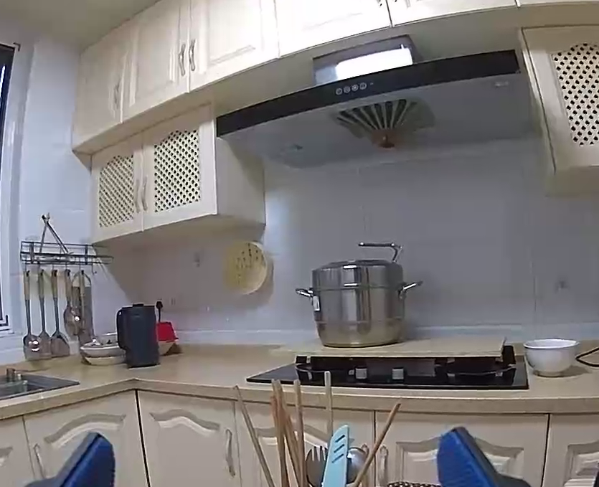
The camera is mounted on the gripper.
range the steel pot @ x=361, y=302 to the surface at x=209, y=437: 0.58 meters.
hob position in the image: x=388, y=371
estimated 3D distance, the surface at x=34, y=386 to the surface at x=75, y=30: 1.62 meters.
the surface at x=391, y=6 distance from lens: 1.15 meters.
the light-blue-handled utensil @ x=333, y=470 z distance from camera: 0.41 meters.
